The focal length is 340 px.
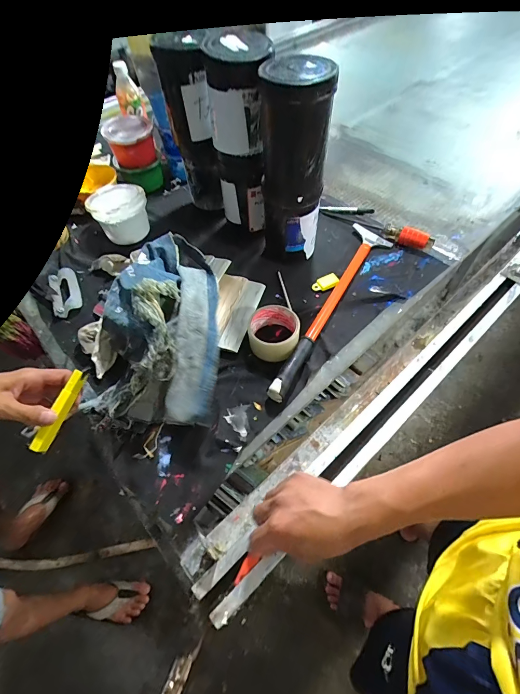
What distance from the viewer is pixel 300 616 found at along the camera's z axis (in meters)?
1.05

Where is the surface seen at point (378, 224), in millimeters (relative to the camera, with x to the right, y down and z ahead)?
(271, -281, 776)

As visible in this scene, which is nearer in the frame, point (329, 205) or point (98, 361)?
point (98, 361)

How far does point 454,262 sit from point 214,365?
0.54 meters

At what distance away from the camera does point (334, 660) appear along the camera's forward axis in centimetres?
101.9

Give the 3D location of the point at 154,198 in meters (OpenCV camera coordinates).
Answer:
(-0.278, -0.393, 0.893)

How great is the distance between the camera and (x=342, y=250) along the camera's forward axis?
757mm

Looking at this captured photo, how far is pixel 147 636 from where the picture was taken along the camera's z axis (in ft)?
3.50

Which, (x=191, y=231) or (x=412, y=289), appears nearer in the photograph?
(x=412, y=289)

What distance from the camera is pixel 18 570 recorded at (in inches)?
44.56

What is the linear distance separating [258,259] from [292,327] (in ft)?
0.75

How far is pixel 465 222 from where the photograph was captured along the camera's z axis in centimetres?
75.6

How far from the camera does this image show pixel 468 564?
44.9 cm

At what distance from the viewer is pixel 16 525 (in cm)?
111.1

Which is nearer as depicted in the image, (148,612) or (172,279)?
(172,279)

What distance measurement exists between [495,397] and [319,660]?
50.53 inches

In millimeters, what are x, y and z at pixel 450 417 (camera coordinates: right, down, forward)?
(801, 295, 1419)

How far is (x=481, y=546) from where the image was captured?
44.9 cm

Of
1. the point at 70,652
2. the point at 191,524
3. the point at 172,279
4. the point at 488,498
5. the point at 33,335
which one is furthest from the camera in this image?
the point at 70,652

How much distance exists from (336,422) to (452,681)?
0.30 meters

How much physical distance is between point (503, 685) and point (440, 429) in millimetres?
1226

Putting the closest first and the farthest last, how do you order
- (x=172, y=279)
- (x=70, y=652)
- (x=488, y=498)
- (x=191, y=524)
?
(x=488, y=498) → (x=191, y=524) → (x=172, y=279) → (x=70, y=652)

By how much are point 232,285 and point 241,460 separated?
0.34 meters
